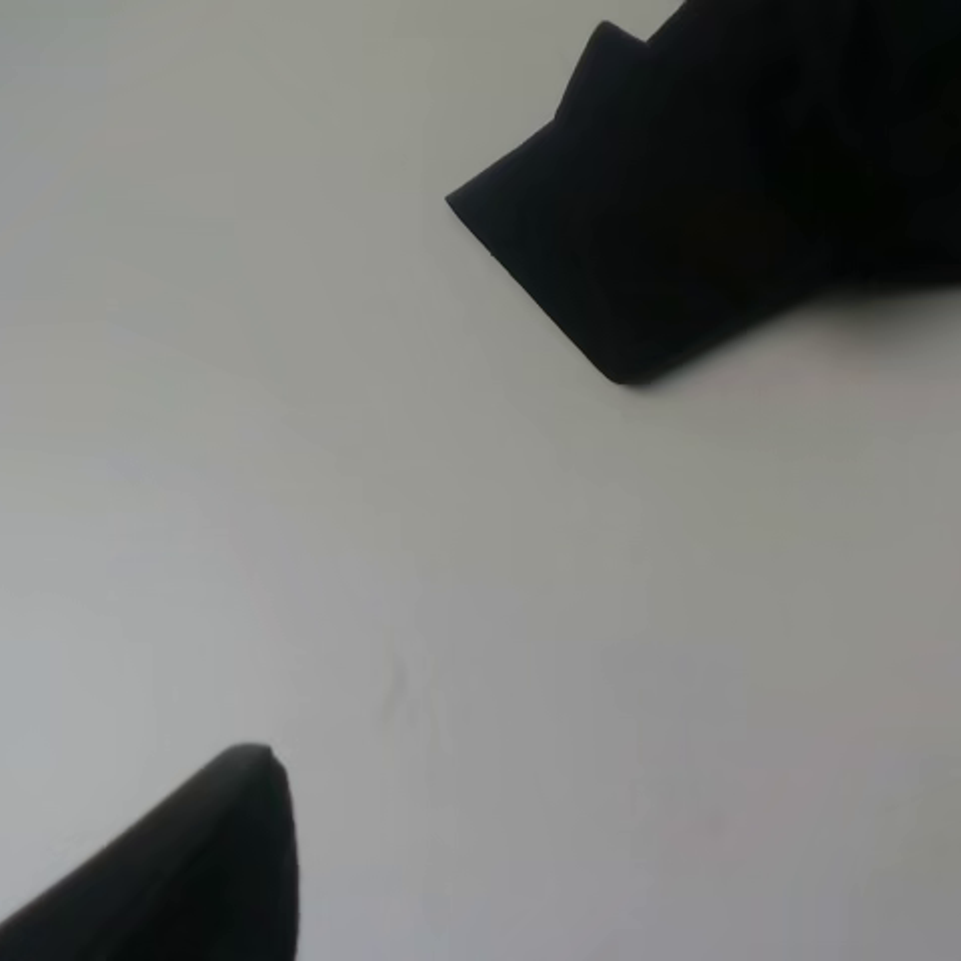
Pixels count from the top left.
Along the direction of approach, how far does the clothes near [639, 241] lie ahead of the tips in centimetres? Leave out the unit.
31.3

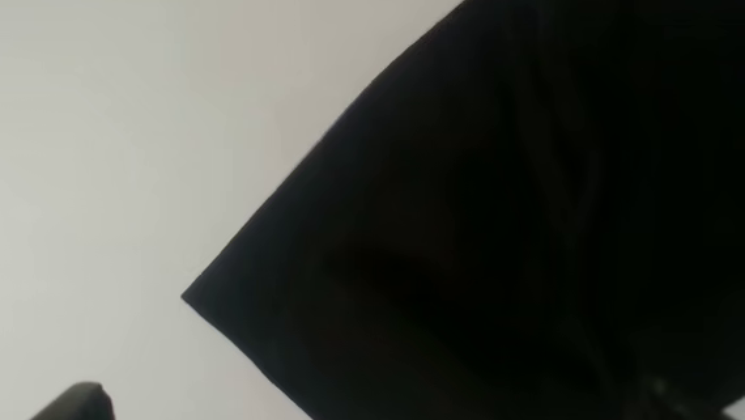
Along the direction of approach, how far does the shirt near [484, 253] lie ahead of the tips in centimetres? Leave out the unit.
12.7

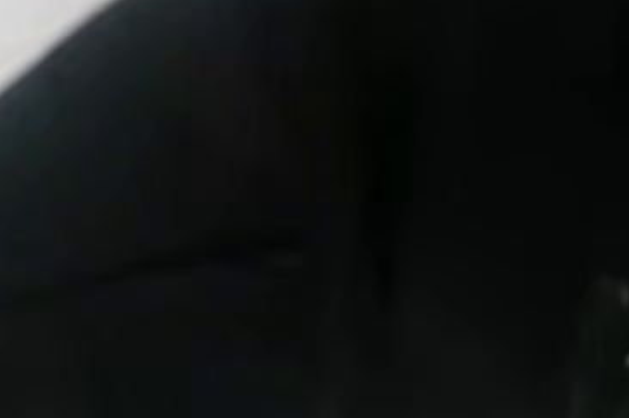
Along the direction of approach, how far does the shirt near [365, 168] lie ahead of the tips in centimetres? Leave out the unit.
7.7

